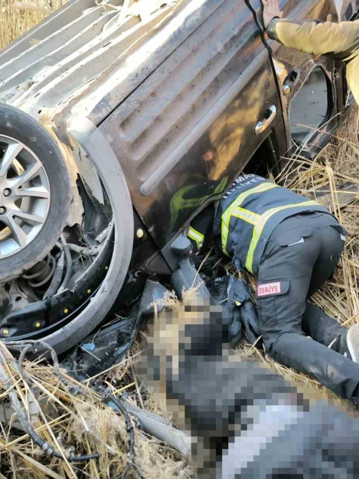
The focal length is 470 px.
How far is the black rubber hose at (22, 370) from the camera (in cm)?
185.4
